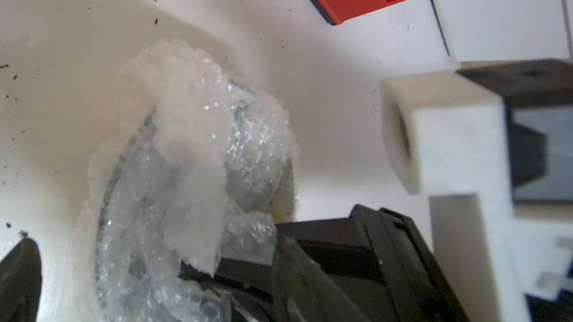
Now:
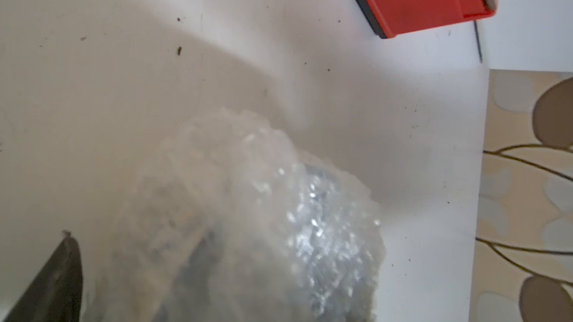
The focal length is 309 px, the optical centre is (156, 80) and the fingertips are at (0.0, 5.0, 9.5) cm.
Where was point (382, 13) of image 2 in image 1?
[327, 2]
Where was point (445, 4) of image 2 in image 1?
out of view
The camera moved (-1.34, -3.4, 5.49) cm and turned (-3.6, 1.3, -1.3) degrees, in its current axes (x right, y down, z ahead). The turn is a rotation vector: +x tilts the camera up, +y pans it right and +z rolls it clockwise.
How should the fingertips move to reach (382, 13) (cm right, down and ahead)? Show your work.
In image 1: (327, 2)
Lens distortion: small
Corrected for the turn = (327, 2) rotated by (3.6, -1.3, 1.3) degrees = (323, -14)
Parallax in x = 323 - 382 = -59 px
Pixels from centre = 323 - 156 = 167 px
Depth = (focal length * move right - pixels from centre * move ahead) / parallax = (309 * (-1.34) - 167 * 5.49) / (-59) = (-414.06 - 916.83) / (-59) = -1330.89 / (-59) = 22.6 cm
Right of the camera ≈ 16.6 cm
Down from the camera ≈ -4.6 cm
Offset = (right, down, depth) - fingertips = (16.6, -4.6, 22.6) - (0.0, 5.0, 9.5) = (16.6, -9.6, 13.1) cm
Between the fingers? no
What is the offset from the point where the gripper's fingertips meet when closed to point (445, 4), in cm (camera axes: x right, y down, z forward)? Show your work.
In image 1: out of view, so can't triangulate
Estimated depth ≈ 19.8 cm
Right of the camera ≈ 18.7 cm
Down from the camera ≈ -4.5 cm
Offset = (right, down, depth) - fingertips = (18.7, -4.5, 19.8) - (0.0, 5.0, 9.5) = (18.7, -9.5, 10.3) cm
Between the fingers? no
